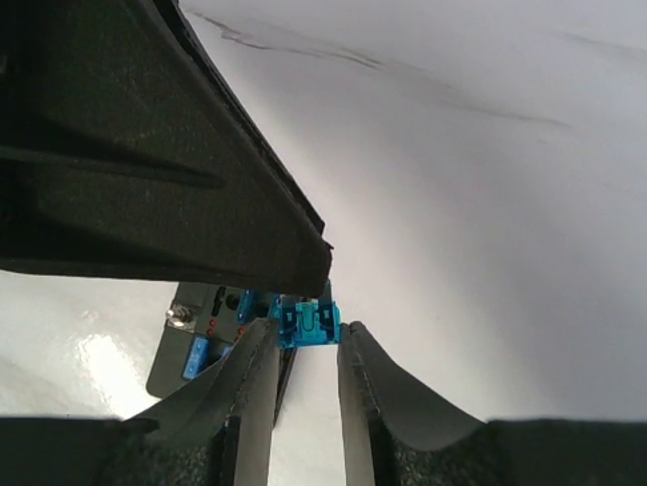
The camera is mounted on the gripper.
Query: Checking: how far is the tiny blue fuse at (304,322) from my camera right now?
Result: About 13.6 centimeters
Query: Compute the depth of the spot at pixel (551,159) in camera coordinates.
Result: About 25.8 centimeters
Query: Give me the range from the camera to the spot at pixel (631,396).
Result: About 22.9 centimeters
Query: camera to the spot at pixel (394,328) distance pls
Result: About 25.3 centimeters
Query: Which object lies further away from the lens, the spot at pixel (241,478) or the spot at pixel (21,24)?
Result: The spot at pixel (21,24)
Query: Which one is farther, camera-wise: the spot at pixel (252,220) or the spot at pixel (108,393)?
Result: The spot at pixel (108,393)
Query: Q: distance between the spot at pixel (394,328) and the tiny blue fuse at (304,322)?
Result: About 12.5 centimeters
